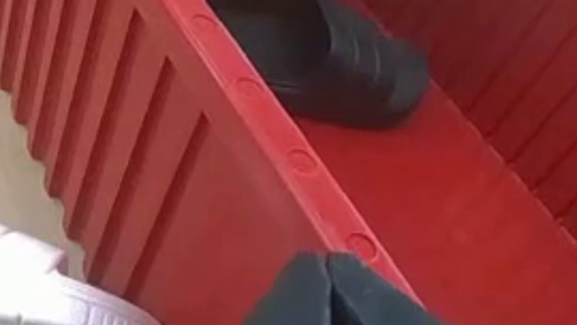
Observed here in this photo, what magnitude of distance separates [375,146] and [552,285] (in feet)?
0.584

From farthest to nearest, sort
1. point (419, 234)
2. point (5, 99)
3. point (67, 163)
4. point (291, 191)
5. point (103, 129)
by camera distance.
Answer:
point (419, 234) → point (5, 99) → point (67, 163) → point (103, 129) → point (291, 191)

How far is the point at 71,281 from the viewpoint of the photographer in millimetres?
266

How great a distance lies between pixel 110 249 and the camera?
0.357m

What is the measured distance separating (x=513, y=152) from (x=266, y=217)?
0.445 meters

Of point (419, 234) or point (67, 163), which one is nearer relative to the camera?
point (67, 163)

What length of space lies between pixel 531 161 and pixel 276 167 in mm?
463

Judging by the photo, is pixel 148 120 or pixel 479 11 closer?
pixel 148 120

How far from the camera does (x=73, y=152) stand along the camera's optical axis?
378 mm

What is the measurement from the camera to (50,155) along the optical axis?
399mm

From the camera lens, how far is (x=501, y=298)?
1.686 ft

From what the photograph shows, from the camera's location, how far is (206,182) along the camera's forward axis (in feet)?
0.864

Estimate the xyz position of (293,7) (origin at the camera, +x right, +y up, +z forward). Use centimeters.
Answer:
(0.4, 13.1, 58.4)

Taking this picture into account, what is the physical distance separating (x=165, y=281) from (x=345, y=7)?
33.9 cm

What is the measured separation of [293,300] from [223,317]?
19.4cm

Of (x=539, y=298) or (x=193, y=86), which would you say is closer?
(x=193, y=86)

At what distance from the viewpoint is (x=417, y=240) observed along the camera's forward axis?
1.715 feet

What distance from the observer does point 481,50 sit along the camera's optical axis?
63.4 cm

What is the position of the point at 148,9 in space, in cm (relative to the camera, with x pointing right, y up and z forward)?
(-5.2, 5.6, 25.4)

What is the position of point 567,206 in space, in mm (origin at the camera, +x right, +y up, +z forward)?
(237, -37, 591)

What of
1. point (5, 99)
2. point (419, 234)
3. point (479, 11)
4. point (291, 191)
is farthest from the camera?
point (479, 11)

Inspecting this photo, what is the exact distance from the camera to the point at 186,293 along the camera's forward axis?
0.964 feet

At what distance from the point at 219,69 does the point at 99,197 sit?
6.15 inches
